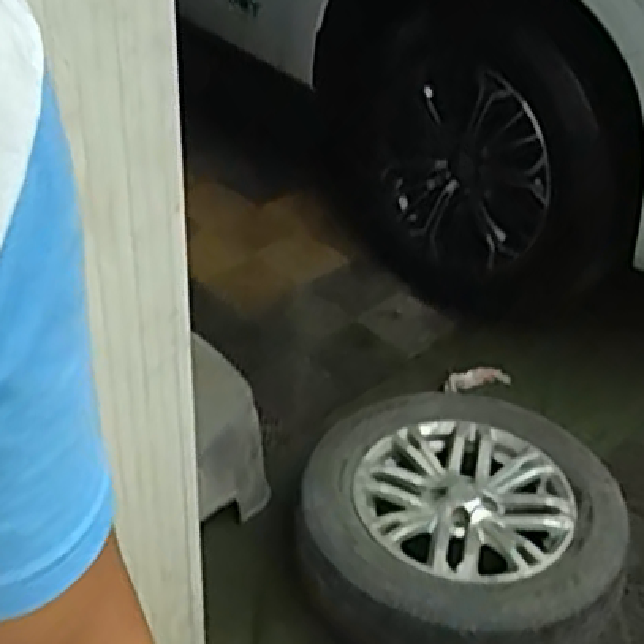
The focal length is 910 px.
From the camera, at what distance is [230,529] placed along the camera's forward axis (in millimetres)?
1852

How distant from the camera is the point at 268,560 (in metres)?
1.814

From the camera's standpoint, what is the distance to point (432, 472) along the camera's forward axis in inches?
66.84

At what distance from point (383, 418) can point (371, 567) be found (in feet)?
1.234

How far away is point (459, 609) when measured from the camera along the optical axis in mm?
1448

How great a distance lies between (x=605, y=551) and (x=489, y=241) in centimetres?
86.2

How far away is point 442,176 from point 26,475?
6.431ft

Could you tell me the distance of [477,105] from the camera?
1992mm

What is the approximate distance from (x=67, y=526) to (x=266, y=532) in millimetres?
1599

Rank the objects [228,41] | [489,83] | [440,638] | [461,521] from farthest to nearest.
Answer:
[228,41], [489,83], [461,521], [440,638]

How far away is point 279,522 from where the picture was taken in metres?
1.916

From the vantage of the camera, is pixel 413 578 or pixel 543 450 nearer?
pixel 413 578

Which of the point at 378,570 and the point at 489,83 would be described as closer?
the point at 378,570

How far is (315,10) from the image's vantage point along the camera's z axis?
7.390 ft

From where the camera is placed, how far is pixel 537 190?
1.987 metres

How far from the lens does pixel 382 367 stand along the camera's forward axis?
7.086 ft

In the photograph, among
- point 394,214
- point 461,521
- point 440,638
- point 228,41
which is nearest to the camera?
point 440,638

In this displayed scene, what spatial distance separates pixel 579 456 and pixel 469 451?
0.715 ft

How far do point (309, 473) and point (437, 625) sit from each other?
39.4 centimetres

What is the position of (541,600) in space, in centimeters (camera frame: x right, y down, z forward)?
(35.6, 45.1, 145.1)

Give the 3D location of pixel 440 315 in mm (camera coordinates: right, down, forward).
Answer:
(309, -16, 2356)

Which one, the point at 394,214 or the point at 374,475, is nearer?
the point at 374,475

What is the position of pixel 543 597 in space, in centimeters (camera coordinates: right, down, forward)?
(36.1, 44.8, 146.0)
